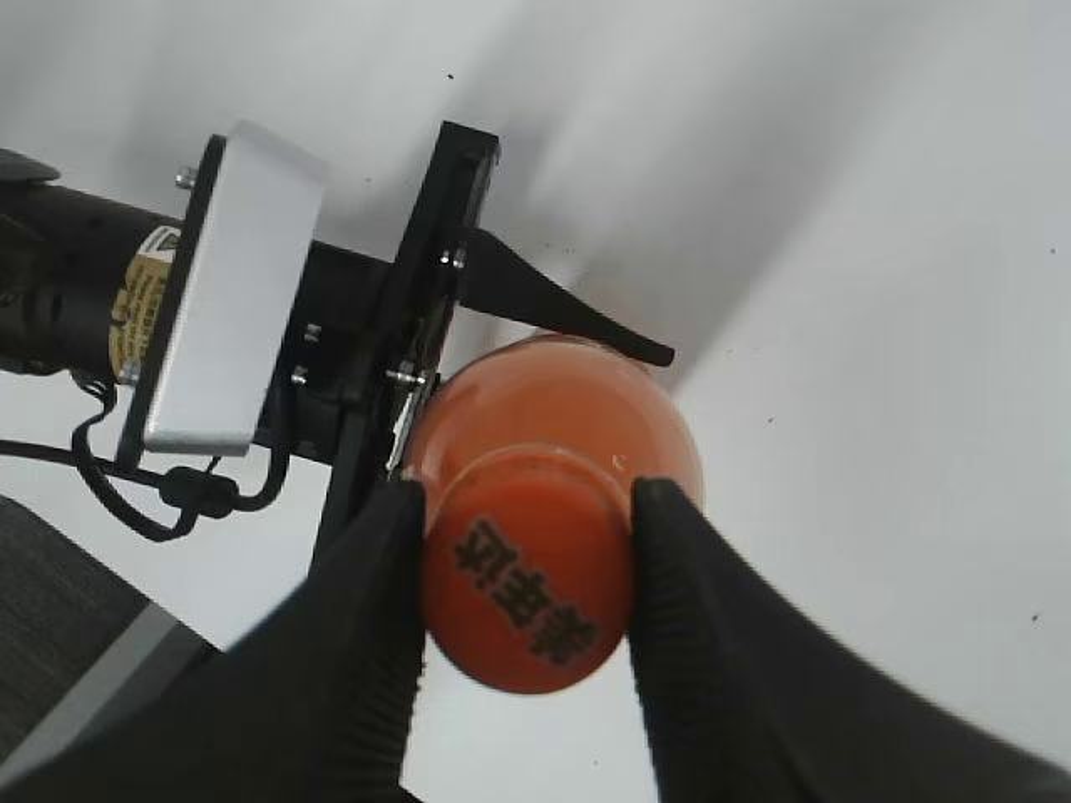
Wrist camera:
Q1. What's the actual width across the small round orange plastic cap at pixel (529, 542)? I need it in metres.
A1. about 0.027 metres

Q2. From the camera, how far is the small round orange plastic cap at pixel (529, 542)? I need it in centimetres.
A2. about 10.4 centimetres

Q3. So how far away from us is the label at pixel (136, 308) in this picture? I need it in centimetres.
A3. about 23.6 centimetres

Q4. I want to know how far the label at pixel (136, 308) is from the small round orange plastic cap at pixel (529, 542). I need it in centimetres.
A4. about 17.9 centimetres

